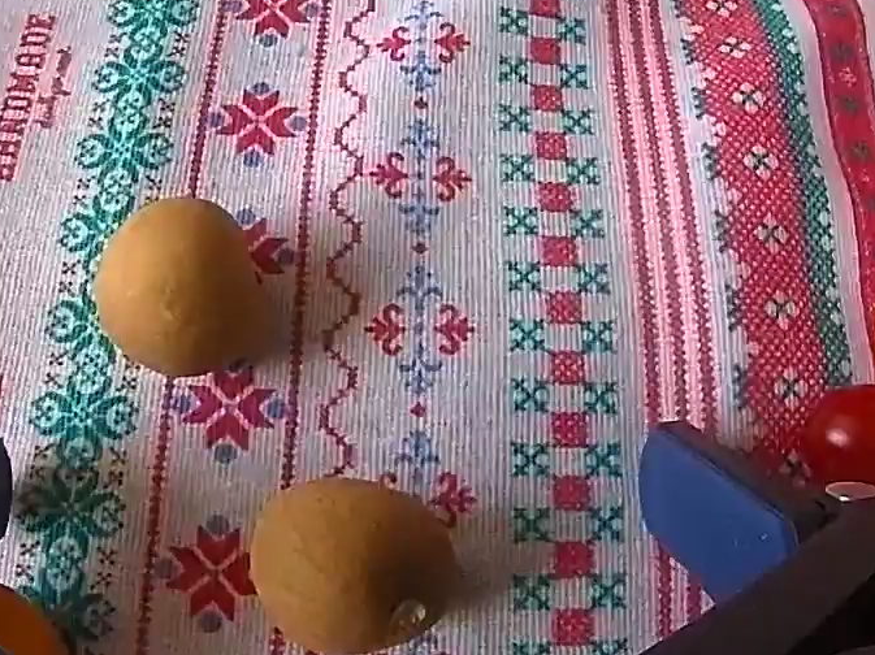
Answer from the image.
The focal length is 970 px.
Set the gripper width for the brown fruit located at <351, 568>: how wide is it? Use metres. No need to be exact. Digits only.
0.03
